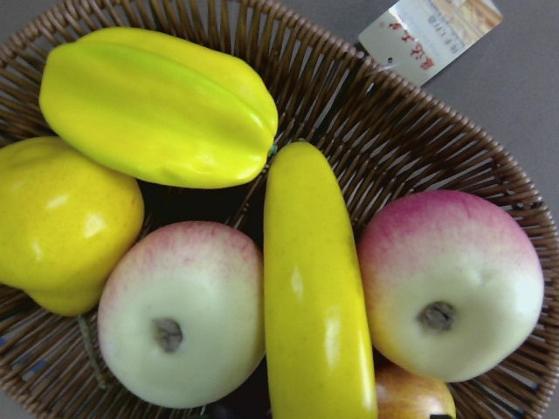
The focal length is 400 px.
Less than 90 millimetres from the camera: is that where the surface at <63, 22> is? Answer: no
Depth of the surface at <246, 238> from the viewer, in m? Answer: 0.183 metres
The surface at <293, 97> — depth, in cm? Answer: 20.7 centimetres
